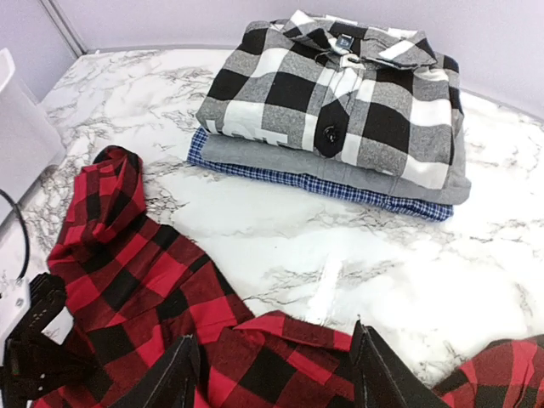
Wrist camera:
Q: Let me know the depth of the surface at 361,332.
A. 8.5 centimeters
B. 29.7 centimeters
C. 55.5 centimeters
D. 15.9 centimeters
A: A
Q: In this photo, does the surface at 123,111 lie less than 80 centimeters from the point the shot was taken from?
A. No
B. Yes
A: B
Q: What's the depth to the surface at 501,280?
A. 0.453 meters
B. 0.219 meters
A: B
